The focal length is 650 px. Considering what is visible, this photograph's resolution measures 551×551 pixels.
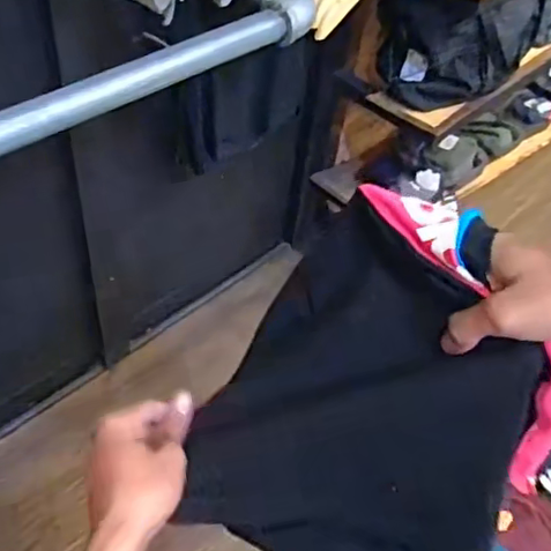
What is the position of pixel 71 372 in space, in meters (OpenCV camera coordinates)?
(-0.507, 0.236, 1.589)

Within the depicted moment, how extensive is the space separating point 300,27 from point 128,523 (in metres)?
0.425

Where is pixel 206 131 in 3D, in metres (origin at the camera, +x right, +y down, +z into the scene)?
(-0.129, -0.267, 1.172)

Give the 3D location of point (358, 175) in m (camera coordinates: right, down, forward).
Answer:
(0.221, -0.281, 1.812)

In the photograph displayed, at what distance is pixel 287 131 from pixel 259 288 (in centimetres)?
45.6

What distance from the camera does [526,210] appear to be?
210.3 cm

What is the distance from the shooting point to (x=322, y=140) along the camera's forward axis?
1.683 meters

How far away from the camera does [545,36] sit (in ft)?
5.161

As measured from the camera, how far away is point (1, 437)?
1.476 metres

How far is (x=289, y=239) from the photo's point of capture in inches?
69.76

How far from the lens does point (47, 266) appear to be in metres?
1.507

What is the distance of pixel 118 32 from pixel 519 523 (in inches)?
45.88

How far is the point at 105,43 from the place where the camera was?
3.167ft

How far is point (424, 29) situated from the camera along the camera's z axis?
133.9cm

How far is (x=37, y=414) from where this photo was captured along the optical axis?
5.036 ft
